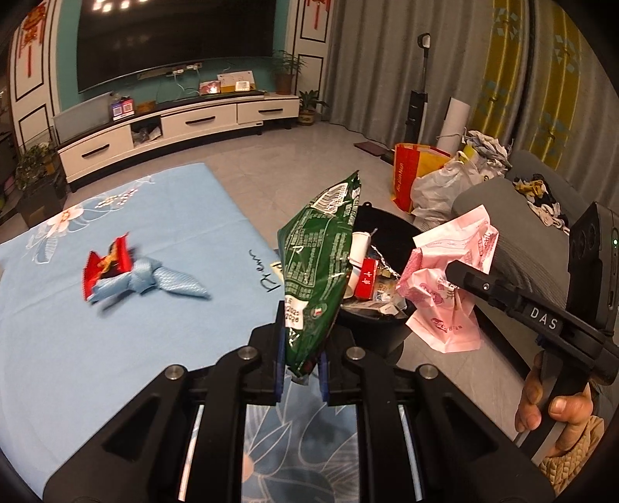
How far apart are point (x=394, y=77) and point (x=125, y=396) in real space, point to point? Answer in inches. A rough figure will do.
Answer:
Looks like 94in.
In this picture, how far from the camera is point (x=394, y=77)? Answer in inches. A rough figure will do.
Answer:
Roughly 61in from the viewpoint.
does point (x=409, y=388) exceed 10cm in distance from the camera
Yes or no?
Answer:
No
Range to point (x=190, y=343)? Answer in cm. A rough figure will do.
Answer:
Point (x=190, y=343) sits about 20cm away.
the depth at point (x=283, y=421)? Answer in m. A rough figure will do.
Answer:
Its depth is about 0.16m.
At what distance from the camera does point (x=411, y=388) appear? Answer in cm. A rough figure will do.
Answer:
It's 6cm away.
